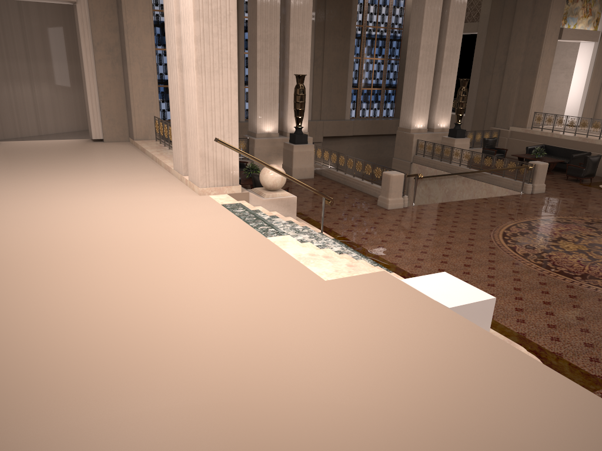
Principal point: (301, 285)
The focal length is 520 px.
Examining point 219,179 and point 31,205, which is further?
point 219,179

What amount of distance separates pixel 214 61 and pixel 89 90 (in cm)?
664

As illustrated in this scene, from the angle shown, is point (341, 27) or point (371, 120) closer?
point (341, 27)

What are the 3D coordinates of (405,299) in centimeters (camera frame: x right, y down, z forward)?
(103, 14, 513)

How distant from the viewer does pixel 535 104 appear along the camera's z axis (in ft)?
63.2

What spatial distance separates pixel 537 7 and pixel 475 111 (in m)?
4.29

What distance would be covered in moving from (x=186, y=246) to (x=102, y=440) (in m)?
3.53

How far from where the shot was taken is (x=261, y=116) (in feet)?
50.5

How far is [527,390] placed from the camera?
12.3 feet

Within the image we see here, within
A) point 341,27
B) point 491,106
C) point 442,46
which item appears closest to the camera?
point 442,46

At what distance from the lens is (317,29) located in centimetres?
2207

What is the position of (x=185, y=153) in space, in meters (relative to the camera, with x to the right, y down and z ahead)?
(-2.10, -2.39, 9.40)

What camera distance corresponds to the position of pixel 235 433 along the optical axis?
10.5ft

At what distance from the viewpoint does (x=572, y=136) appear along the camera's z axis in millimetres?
17708

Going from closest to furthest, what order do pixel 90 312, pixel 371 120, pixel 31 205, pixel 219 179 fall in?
pixel 90 312 < pixel 31 205 < pixel 219 179 < pixel 371 120

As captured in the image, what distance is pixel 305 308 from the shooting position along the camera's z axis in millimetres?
4854

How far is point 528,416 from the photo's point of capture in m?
3.45

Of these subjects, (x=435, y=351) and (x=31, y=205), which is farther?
(x=31, y=205)

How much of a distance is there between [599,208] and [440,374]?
37.1 feet

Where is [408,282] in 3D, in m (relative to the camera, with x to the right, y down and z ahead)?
(1.24, -0.03, 5.94)

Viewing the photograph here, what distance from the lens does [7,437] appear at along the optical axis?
310cm

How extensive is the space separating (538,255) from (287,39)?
32.4 feet

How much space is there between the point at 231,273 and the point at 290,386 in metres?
2.18
